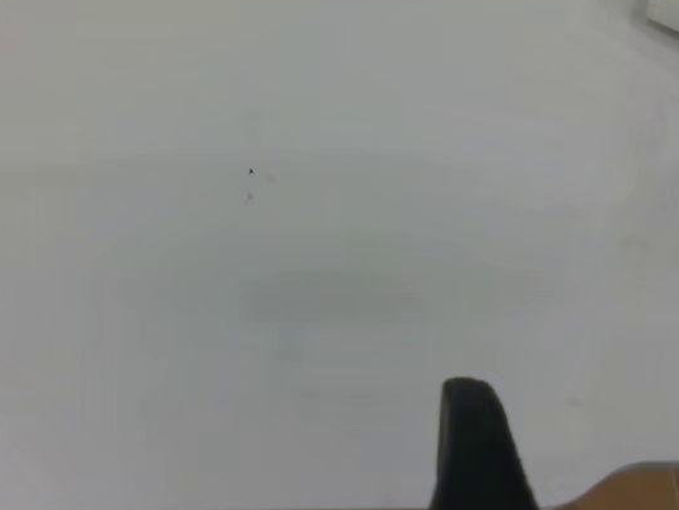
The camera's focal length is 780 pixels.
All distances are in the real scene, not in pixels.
How far are the spot at pixel <658, 88> and the spot at pixel <76, 369> from each other? Answer in a sentence. Measured point to point, the spot at pixel <658, 88> and the spot at pixel <76, 369> are 45.4 cm apart.
depth of the spot at pixel <481, 509>
Answer in a sentence. The distance from the camera to the spot at pixel <481, 509> is 8.8 cm.
how far is the spot at pixel <614, 94> from the spot at pixel <150, 111> in real life
Answer in a sentence. The distance separating the spot at pixel <150, 111> and the spot at pixel <614, 94> is roughly 34.5 cm.
What's the depth to the spot at pixel <76, 369>? Answer in a sentence. The depth at the spot at pixel <76, 369> is 50.2 cm.
Work out how far the spot at pixel <79, 148> is from the camera's viewpoint. Answer in a sentence. The camera sees the spot at pixel <79, 148> at a depth of 57.7 cm.
What's the length of the vector from the spot at pixel <481, 509> to the spot at pixel <94, 181>? Answer in a sentence. The distance from the spot at pixel <481, 509> to the spot at pixel <94, 181> is 51.9 cm.
How far back from the lens is the spot at pixel <150, 111>? Answer in a sentence. From the lens, the spot at pixel <150, 111> is about 58.9 cm away.
